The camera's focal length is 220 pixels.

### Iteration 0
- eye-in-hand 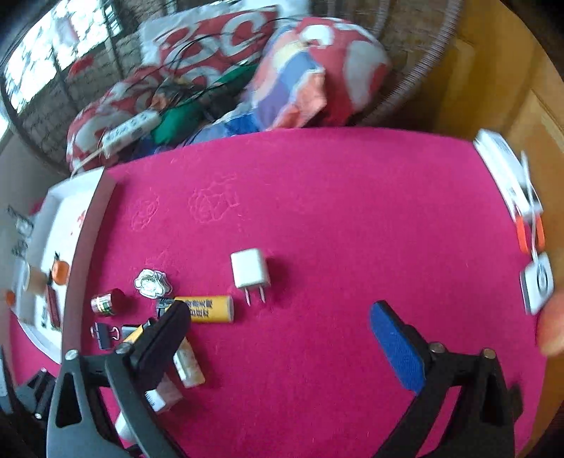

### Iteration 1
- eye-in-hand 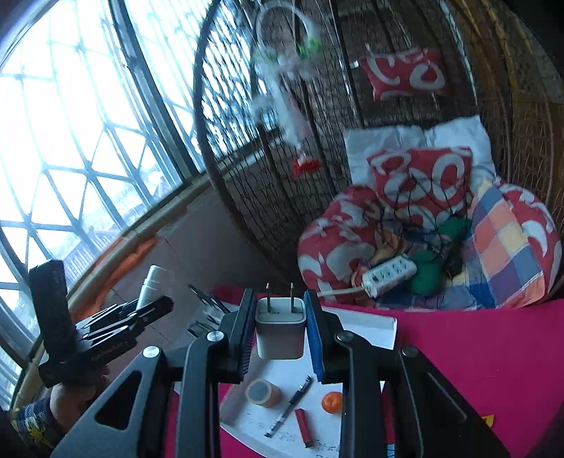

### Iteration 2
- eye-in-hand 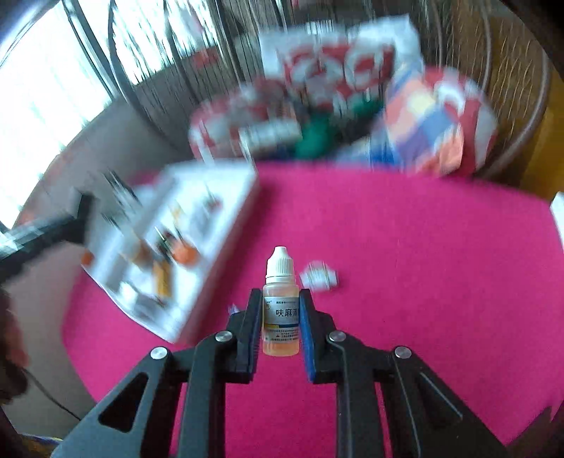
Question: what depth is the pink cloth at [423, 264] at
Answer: Measured from the camera, the pink cloth at [423, 264] is 0.222m away.

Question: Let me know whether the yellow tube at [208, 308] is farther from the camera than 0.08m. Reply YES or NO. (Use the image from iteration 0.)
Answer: YES

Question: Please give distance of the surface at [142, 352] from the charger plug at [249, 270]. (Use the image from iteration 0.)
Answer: The direct distance between the surface at [142, 352] and the charger plug at [249, 270] works out to 0.112m.

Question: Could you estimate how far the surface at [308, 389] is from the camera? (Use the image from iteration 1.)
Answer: The z-distance from the camera to the surface at [308, 389] is 0.320m.

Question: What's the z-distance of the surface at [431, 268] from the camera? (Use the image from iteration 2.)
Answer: The camera's distance to the surface at [431, 268] comes out to 0.216m.

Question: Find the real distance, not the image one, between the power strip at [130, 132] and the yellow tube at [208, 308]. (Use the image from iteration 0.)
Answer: The direct distance between the power strip at [130, 132] and the yellow tube at [208, 308] works out to 0.364m.

